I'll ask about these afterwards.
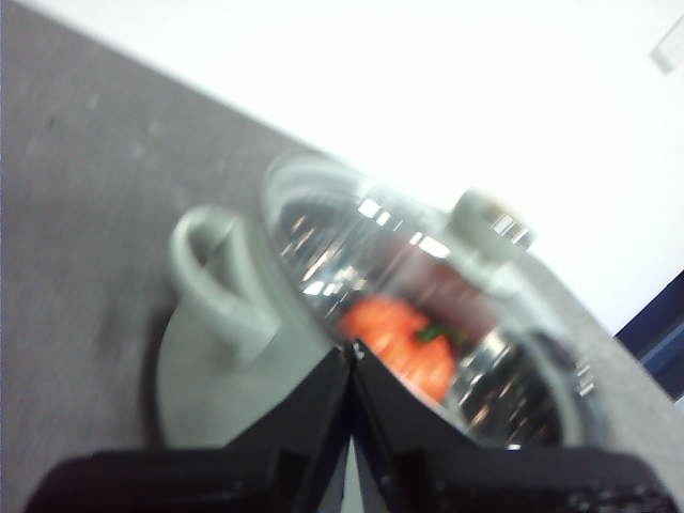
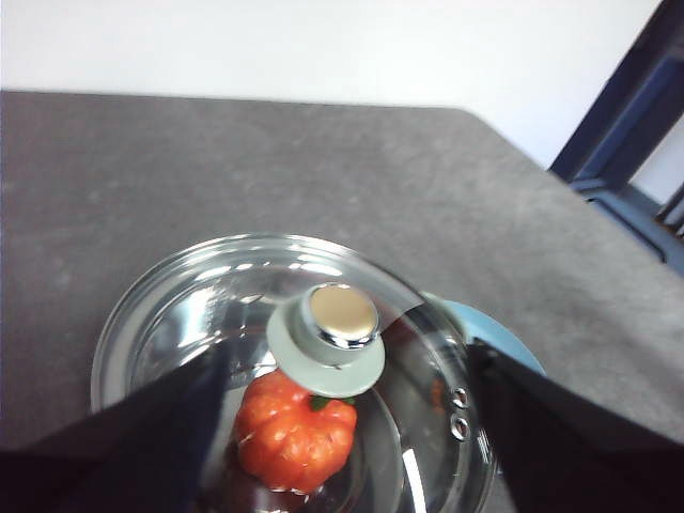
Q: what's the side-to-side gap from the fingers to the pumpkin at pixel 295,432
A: left by 34 millimetres
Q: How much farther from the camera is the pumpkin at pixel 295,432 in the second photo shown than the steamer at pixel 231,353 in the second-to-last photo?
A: 83 millimetres
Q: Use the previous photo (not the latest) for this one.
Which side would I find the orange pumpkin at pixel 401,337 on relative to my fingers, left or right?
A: right
